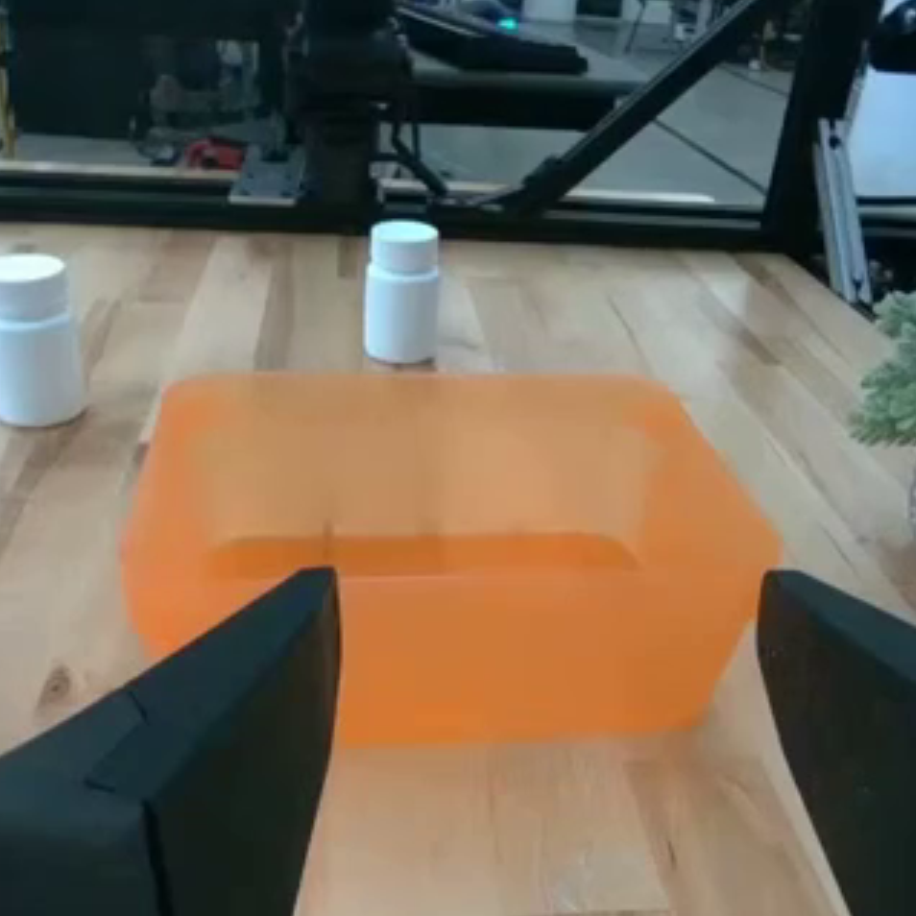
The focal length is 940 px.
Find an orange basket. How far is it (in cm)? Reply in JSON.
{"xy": [528, 514], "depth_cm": 37.7}
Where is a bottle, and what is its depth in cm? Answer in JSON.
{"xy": [30, 324], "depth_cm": 41.1}
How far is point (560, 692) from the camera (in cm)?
28.3
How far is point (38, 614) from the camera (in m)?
0.327
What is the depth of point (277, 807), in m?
0.081
